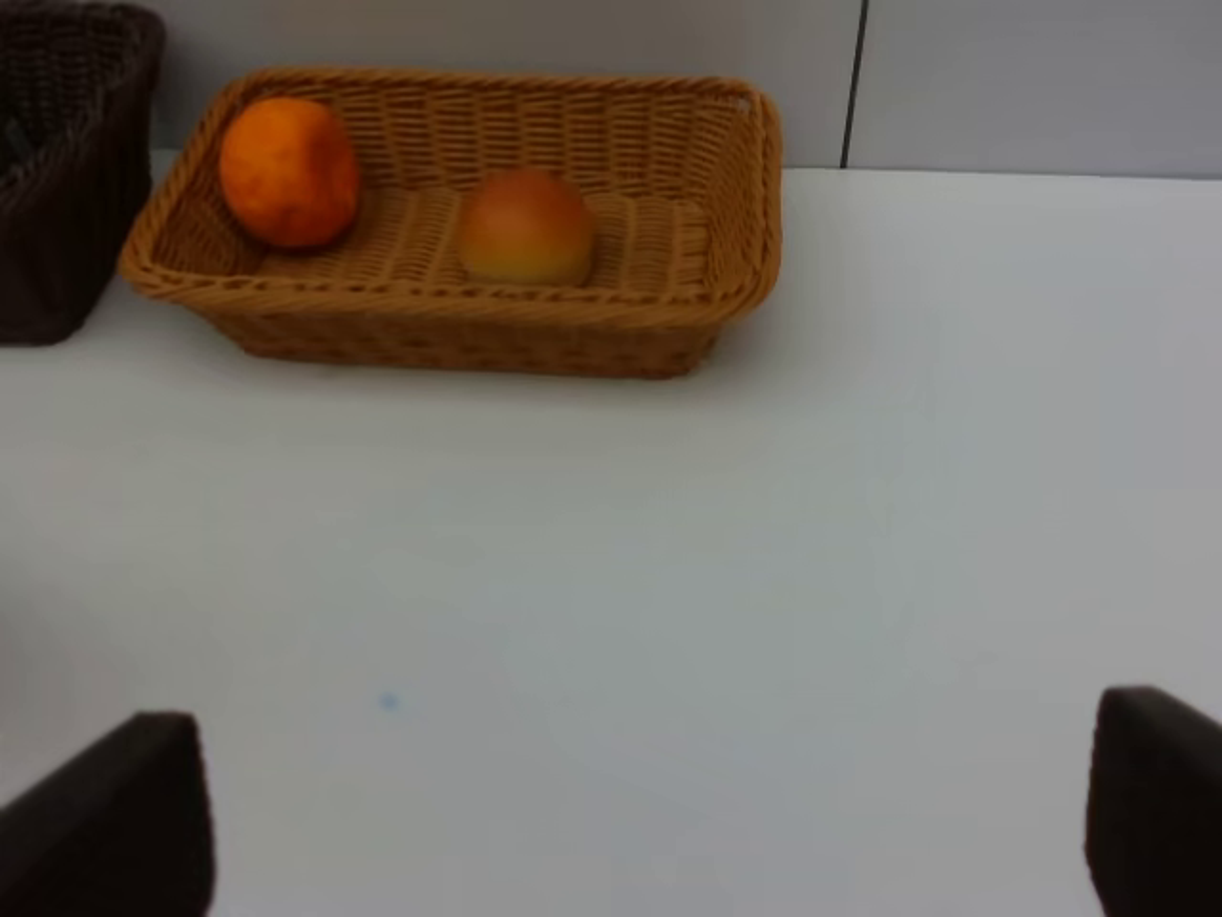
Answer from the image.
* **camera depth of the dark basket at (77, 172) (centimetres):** 53.0
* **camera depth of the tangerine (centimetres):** 56.4
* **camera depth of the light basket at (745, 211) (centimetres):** 54.8
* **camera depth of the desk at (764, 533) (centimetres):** 47.8
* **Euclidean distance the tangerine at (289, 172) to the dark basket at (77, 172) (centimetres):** 9.4
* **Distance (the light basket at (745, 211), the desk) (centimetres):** 16.5
